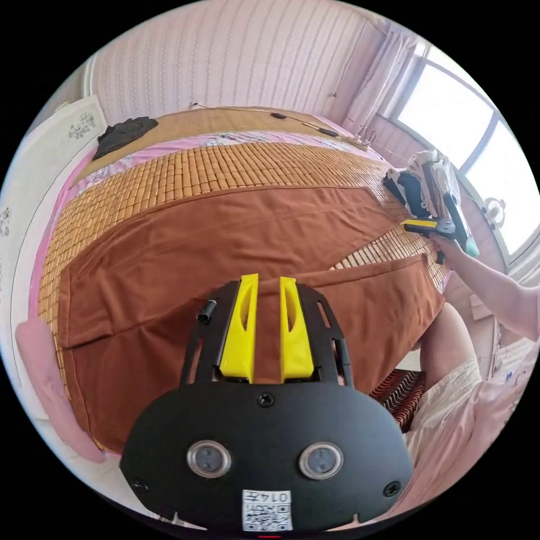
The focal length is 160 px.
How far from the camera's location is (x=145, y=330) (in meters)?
0.20

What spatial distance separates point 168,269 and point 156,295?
59mm

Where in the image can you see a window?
[484, 140]

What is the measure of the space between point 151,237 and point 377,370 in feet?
1.97

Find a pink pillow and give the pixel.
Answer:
(39, 349)

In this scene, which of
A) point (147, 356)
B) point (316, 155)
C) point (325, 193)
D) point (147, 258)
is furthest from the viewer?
point (316, 155)

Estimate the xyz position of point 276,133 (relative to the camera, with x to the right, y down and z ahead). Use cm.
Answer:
(3.1, -84.6, 71.6)

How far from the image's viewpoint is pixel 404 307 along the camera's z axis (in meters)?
0.36

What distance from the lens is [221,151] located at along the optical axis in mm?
524

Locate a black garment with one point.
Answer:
[124,129]

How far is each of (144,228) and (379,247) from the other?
0.68 m

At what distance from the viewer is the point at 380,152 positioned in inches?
45.96

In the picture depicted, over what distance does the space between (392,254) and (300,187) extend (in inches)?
15.46

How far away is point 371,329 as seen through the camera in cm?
31.1

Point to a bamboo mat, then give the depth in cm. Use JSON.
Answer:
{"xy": [185, 163], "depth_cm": 44.7}

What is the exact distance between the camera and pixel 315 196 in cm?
48.1

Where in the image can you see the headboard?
[50, 129]

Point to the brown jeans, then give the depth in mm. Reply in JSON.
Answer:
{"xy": [225, 236], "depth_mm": 338}

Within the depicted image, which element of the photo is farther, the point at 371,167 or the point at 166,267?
the point at 371,167

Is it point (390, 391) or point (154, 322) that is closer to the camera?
point (154, 322)

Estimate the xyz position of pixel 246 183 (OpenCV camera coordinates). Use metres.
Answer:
(-0.079, -0.288, 0.442)

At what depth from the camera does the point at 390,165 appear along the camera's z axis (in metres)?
1.00

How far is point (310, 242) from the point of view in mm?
384
